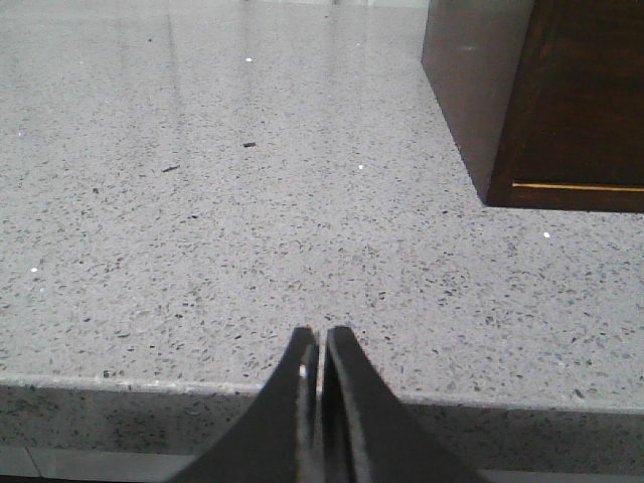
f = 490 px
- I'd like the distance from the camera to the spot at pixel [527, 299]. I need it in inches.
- Roughly 7.9 in from the viewpoint.
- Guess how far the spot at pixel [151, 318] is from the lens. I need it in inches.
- About 7.4 in from the camera.
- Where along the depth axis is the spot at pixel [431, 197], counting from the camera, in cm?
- Depth: 26.4 cm.
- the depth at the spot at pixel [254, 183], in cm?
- Estimated at 27.3 cm.
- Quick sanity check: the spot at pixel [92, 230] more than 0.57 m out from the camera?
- No.
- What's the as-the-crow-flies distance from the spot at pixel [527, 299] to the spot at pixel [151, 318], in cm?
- About 14.8 cm apart.
